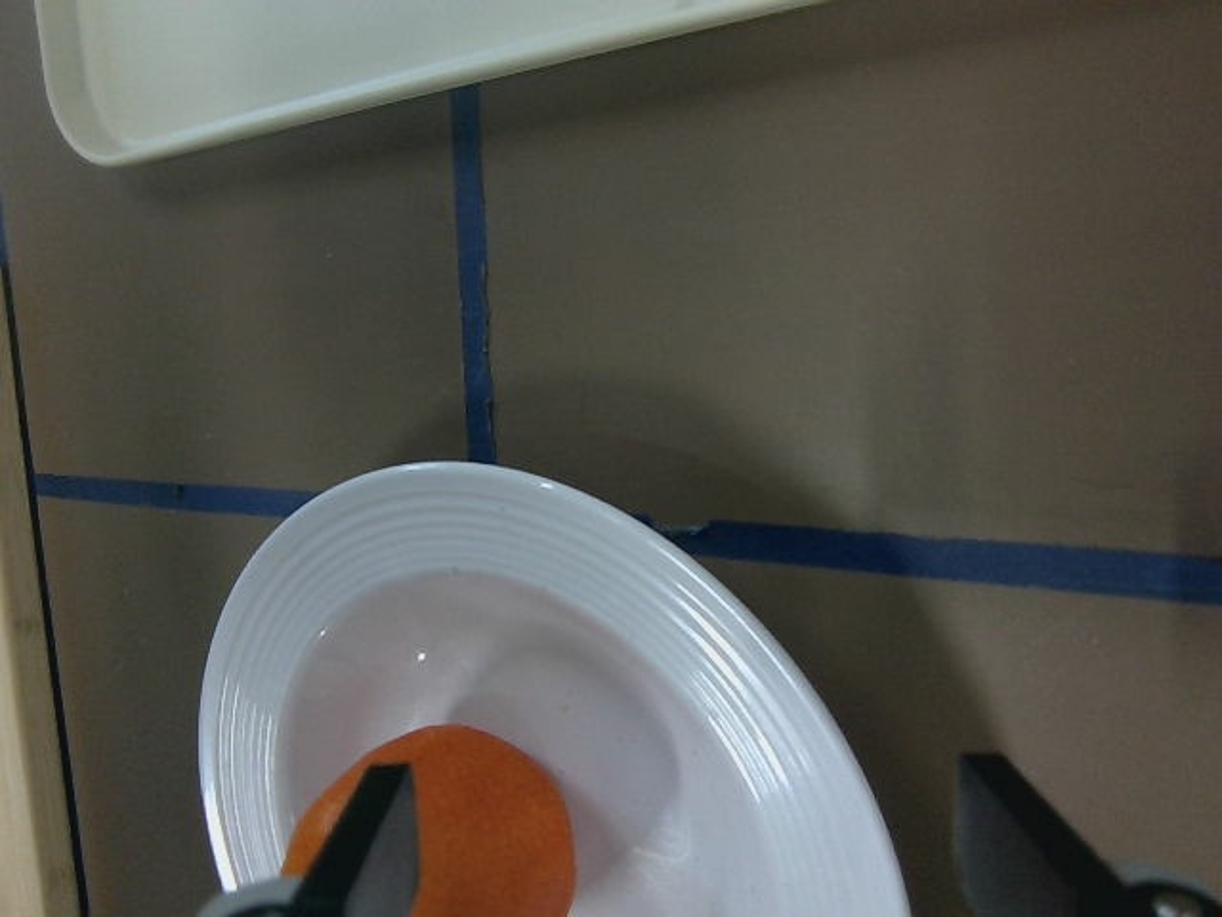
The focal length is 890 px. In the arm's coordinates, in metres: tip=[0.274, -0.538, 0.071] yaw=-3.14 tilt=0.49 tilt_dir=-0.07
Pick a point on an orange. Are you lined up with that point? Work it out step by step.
Orange: at (493, 830)
Spot straight below the gripper: (754, 707)
Offset right in the image ~ -0.067 m
Offset up in the image ~ -0.040 m
Image right, in the arm's axes = (cos(yaw), sin(yaw)) = (cos(-3.14), sin(-3.14)) = (-1.000, -0.002)
Image up, in the arm's axes = (-sin(yaw), cos(yaw)) = (0.002, -1.000)
Move = offset right * image right + offset up * image up = -0.067 * (-1.000, -0.002) + (-0.040) * (0.002, -1.000) = (0.067, 0.040) m
New position = tip + move = (0.274, -0.538) + (0.067, 0.040) = (0.341, -0.498) m
Distance to move = sqrt(0.067**2 + 0.040**2) = 0.078 m
Lined up (within 0.02 m)? 0.078 >= 0.02, so no
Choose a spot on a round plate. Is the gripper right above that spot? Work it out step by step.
Round plate: at (482, 597)
Spot straight below the gripper: (754, 707)
Offset right in the image ~ -0.079 m
Offset up in the image ~ 0.015 m
Image right, in the arm's axes = (cos(yaw), sin(yaw)) = (cos(-3.14), sin(-3.14)) = (-1.000, -0.002)
Image up, in the arm's axes = (-sin(yaw), cos(yaw)) = (0.002, -1.000)
Move = offset right * image right + offset up * image up = -0.079 * (-1.000, -0.002) + 0.015 * (0.002, -1.000) = (0.079, -0.015) m
New position = tip + move = (0.274, -0.538) + (0.079, -0.015) = (0.353, -0.553) m
Distance to move = sqrt(0.079**2 + (-0.015)**2) = 0.080 m
Lined up (within 0.02 m)? 0.080 >= 0.02, so no
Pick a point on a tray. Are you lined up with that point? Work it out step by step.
Tray: at (149, 77)
Spot straight below the gripper: (754, 707)
Offset right in the image ~ -0.222 m
Offset up in the image ~ 0.180 m
Image right, in the arm's axes = (cos(yaw), sin(yaw)) = (cos(-3.14), sin(-3.14)) = (-1.000, -0.002)
Image up, in the arm's axes = (-sin(yaw), cos(yaw)) = (0.002, -1.000)
Move = offset right * image right + offset up * image up = -0.222 * (-1.000, -0.002) + 0.180 * (0.002, -1.000) = (0.222, -0.180) m
New position = tip + move = (0.274, -0.538) + (0.222, -0.180) = (0.496, -0.718) m
Distance to move = sqrt(0.222**2 + (-0.180)**2) = 0.286 m
Lined up (within 0.02 m)? 0.286 >= 0.02, so no
